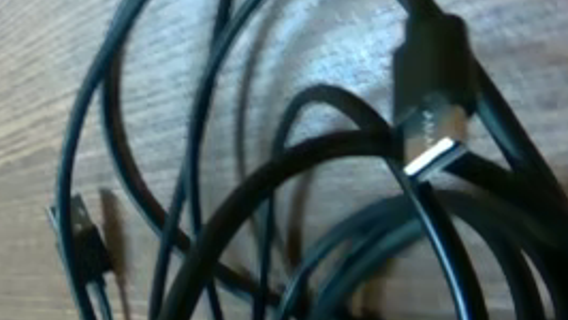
1. Pick the farther one: the surface at x=41, y=282 or the surface at x=133, y=284.
1: the surface at x=133, y=284
2: the surface at x=41, y=282
2
2. Which one is more in the foreground, the surface at x=274, y=26 or the surface at x=129, y=118?
1: the surface at x=129, y=118
2: the surface at x=274, y=26
2
3. Is the surface at x=297, y=139 nearer the camera than the surface at x=169, y=201, or is it the reverse?
1: the surface at x=297, y=139
2: the surface at x=169, y=201
1
4. What is the direct line distance between the surface at x=169, y=201 and the surface at x=297, y=139?
1: 2.1 inches
2: 3.2 inches
1
